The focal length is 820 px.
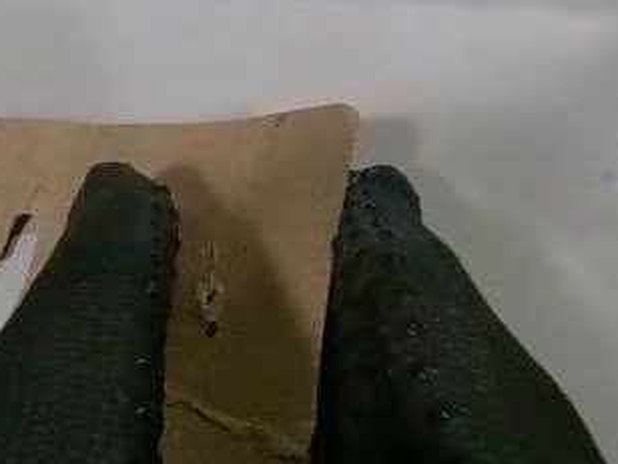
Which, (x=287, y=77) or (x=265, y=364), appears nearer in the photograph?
(x=265, y=364)

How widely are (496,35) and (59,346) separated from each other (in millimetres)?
76

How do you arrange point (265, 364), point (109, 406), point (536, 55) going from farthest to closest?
point (536, 55) → point (265, 364) → point (109, 406)

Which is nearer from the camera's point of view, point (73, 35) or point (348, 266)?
point (348, 266)

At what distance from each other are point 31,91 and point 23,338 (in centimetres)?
7.5

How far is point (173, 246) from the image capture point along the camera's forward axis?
0.271 ft

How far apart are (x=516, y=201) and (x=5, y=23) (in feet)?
0.31

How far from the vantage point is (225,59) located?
12.3 centimetres

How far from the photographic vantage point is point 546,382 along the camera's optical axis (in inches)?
2.79

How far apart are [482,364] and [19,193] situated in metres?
0.08

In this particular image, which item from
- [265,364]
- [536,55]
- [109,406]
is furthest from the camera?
[536,55]

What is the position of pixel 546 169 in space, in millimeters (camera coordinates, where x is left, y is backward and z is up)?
(-28, -104, 8)

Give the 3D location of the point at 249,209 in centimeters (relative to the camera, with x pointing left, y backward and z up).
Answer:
(0.7, -9.8, 0.3)

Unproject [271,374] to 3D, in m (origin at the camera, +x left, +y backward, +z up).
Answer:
(0.004, -0.086, -0.014)

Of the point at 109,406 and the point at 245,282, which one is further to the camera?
the point at 245,282

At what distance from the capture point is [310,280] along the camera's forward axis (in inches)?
3.47

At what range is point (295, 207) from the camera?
94mm

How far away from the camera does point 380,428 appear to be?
71 millimetres

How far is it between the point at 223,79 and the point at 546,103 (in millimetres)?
45

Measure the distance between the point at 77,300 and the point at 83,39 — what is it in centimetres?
7.7

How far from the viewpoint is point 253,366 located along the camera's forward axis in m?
0.09

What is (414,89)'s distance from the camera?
112 mm

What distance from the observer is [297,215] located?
0.305ft
